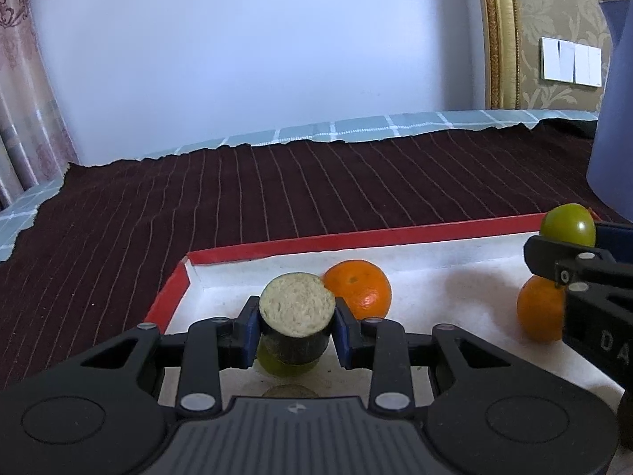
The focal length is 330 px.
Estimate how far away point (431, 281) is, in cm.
20.7
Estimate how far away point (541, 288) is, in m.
0.14
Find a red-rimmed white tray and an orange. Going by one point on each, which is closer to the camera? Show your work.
Red-rimmed white tray: at (463, 274), depth ≈ 20.5 cm
Orange: at (359, 282), depth ≈ 18.1 cm
Compare the depths: 18.1 < 20.5
Closer to the camera: orange
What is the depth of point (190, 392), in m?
0.06
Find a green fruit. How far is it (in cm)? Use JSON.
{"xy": [568, 222], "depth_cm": 11.4}
